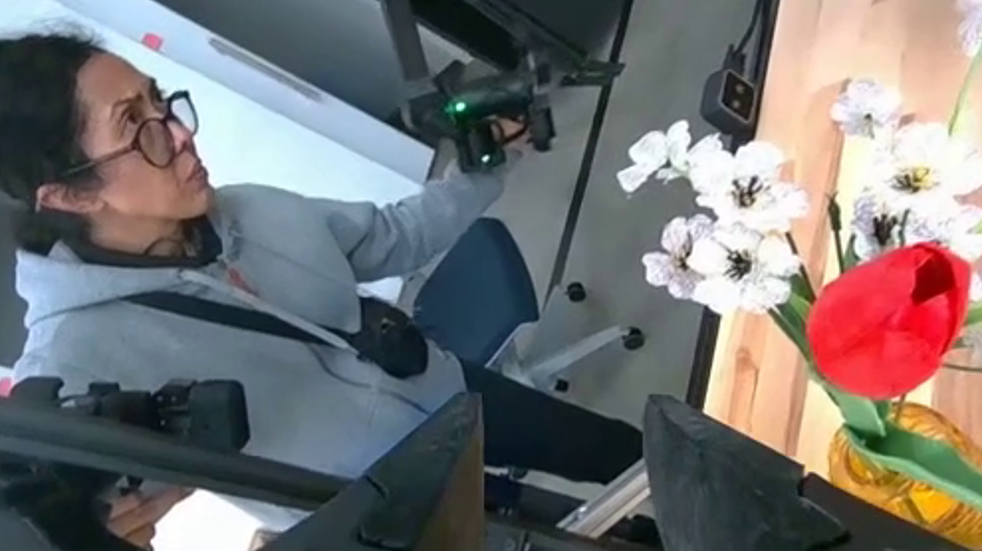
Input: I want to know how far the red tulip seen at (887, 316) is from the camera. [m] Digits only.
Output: 0.137
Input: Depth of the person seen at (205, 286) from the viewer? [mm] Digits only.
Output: 585
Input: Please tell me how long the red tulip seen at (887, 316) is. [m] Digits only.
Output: 0.040
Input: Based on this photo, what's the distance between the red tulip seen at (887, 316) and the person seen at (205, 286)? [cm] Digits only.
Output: 57.8
